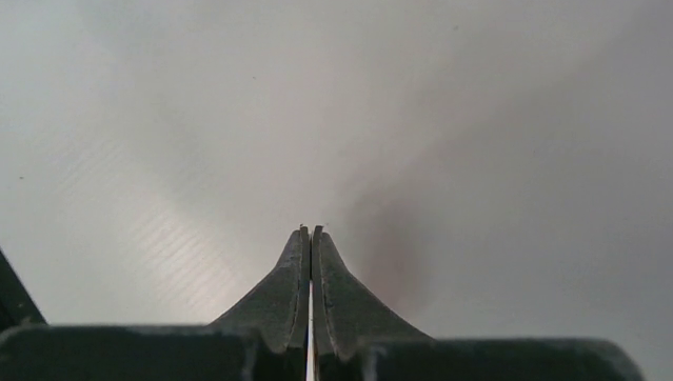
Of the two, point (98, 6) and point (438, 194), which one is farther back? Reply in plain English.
Farther: point (98, 6)
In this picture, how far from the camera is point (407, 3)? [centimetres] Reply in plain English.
19.9 cm from the camera.
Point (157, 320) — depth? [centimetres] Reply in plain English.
20.3 cm or so.
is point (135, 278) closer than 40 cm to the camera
yes
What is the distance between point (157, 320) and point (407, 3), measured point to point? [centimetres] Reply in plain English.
approx 18.0 cm
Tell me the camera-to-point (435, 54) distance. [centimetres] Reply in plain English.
Estimated at 19.5 cm.
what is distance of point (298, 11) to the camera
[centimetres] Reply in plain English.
About 20.6 cm from the camera.
